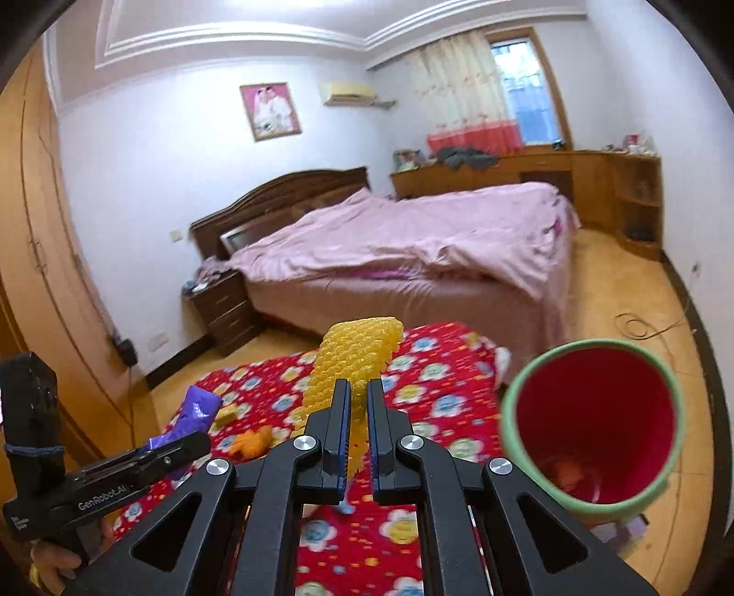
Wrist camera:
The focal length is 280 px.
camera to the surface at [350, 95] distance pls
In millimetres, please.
That's 2613 mm.
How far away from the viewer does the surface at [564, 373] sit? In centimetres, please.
Somewhere near 31.0 cm.
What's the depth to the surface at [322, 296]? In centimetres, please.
133.4 cm or so.
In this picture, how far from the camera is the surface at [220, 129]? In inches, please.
73.4 in, roughly.
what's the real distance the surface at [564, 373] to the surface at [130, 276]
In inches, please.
roughly 93.2 in
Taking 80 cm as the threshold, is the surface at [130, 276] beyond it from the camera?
yes
